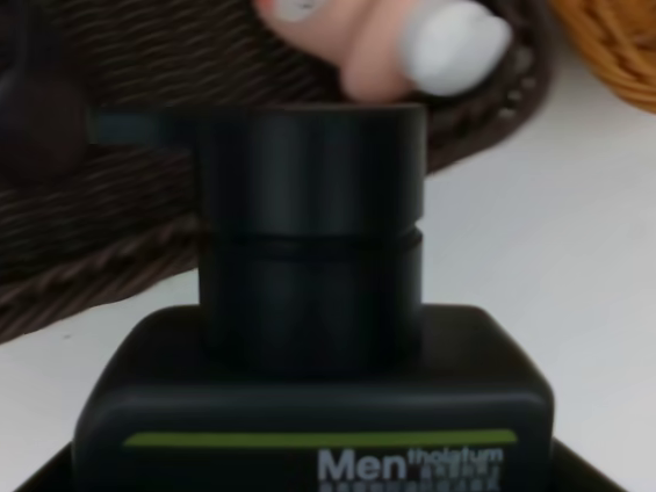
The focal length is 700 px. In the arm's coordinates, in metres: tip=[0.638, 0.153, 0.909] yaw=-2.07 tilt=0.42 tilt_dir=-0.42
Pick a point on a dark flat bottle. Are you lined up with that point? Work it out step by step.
Dark flat bottle: at (314, 390)
Going straight down, the gripper lands at: (310, 450)
Error right in the picture ≈ 0.001 m
Error up in the picture ≈ 0.014 m
Picture right, in the arm's axes = (cos(yaw), sin(yaw)) = (cos(-2.07), sin(-2.07)) = (-0.479, -0.878)
Picture up, in the arm's axes = (-sin(yaw), cos(yaw)) = (0.878, -0.479)
Move = error right × picture right + error up × picture up = 0.001 × (-0.479, -0.878) + 0.014 × (0.878, -0.479) = (0.012, -0.008) m
Target = tip + move = (0.638, 0.153) + (0.012, -0.008) = (0.650, 0.145) m
Length of the move = √(0.012² + (-0.008)²) = 0.014 m
Lined up (within 0.02 m)? 0.014 < 0.02, so yes
